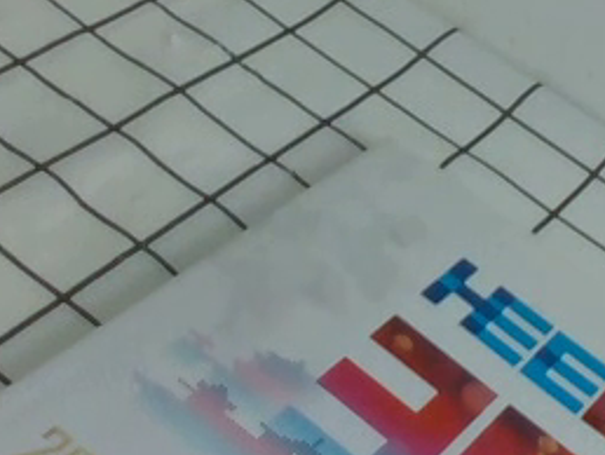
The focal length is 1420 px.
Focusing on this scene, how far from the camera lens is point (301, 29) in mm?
623

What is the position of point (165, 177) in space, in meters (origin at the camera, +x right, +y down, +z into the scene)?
(-0.051, -0.019, 0.532)

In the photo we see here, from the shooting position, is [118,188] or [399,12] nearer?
[118,188]

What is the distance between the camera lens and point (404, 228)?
1.752ft

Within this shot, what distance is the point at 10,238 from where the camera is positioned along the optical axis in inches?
19.27

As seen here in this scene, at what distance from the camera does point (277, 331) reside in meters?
0.478

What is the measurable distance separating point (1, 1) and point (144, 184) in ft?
0.355

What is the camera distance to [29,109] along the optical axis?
53.8 centimetres

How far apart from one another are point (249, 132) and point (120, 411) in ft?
0.532

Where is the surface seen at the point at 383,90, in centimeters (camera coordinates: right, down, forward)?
(3.5, -5.9, 60.8)

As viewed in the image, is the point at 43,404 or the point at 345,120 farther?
the point at 345,120

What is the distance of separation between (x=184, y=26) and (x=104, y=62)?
0.150 feet

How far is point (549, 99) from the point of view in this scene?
0.635 m

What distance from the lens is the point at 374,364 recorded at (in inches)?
18.84

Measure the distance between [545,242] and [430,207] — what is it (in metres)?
0.052

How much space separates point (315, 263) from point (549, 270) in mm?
97

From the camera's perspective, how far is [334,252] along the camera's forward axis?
515 mm

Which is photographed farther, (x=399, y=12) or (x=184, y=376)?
(x=399, y=12)

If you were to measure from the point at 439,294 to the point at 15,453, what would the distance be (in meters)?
0.169

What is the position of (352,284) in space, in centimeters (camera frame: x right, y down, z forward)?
(1.8, 2.0, 50.4)

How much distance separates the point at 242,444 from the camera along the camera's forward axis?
0.439m
